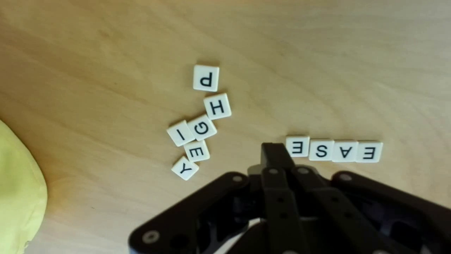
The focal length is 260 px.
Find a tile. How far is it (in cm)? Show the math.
Position in the image: (179, 131)
Opposite edges: (175, 124), (185, 143)
Size in pixels = √((185 - 175)² + (143 - 124)²) = 21 px
True size ≈ 1.9 cm
Depth = focal length · true size / size in pixels = 260 · 1.9 / 21 = 23.5 cm
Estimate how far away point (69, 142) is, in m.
0.236
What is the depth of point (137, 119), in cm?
21.9
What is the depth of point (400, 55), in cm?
17.9
